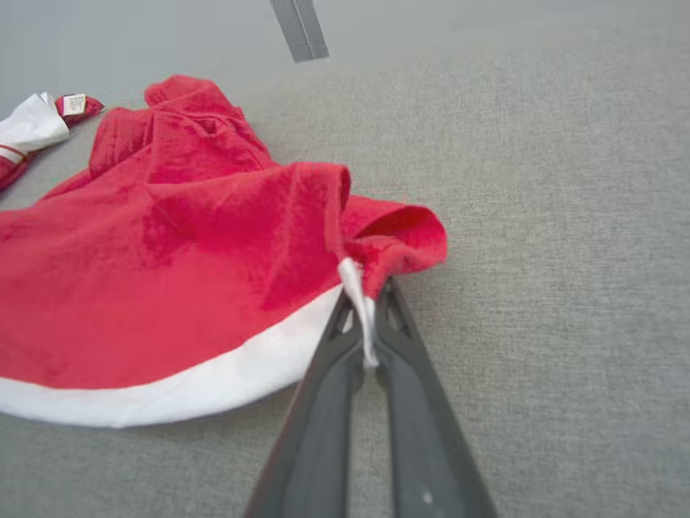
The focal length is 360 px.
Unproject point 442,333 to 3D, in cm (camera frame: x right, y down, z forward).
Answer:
(4.3, 3.3, 15.4)

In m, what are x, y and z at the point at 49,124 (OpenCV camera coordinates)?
(-0.346, -0.157, 0.412)

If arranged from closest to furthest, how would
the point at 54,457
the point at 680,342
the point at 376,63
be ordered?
1. the point at 680,342
2. the point at 54,457
3. the point at 376,63

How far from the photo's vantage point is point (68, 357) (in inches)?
6.18

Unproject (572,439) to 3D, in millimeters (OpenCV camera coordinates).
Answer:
(81, 65, 121)

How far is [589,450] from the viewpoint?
0.118 metres

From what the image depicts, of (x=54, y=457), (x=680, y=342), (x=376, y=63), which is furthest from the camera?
(x=376, y=63)

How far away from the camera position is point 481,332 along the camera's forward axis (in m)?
0.149

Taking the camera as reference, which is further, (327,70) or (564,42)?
(327,70)

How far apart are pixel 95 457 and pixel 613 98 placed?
0.351 m

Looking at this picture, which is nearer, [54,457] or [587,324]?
[587,324]

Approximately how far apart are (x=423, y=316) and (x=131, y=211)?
15.9 cm

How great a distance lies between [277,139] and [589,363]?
24.7cm

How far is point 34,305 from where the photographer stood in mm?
171

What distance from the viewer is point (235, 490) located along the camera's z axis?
0.484 ft

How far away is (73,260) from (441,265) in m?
0.184

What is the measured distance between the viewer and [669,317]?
13.2 cm

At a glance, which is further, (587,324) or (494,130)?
(494,130)

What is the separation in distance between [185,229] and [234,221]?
1.39 inches

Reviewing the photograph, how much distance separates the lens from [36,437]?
192 mm

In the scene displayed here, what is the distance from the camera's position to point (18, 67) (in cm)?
83.4

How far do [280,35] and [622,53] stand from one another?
2.036ft

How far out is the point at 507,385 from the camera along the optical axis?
0.136 meters
